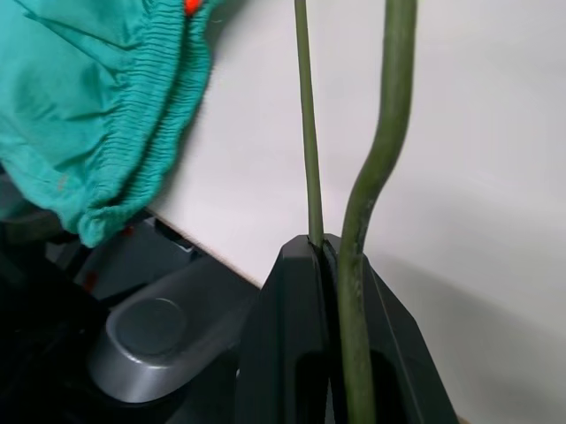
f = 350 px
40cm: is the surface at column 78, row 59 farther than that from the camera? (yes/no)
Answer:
No
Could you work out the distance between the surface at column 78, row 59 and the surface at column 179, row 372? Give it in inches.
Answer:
9.7
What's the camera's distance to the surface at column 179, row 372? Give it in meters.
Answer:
0.296
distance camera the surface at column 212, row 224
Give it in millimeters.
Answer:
179
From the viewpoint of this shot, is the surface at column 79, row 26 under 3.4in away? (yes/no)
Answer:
No
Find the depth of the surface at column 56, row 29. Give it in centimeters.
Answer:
17.7
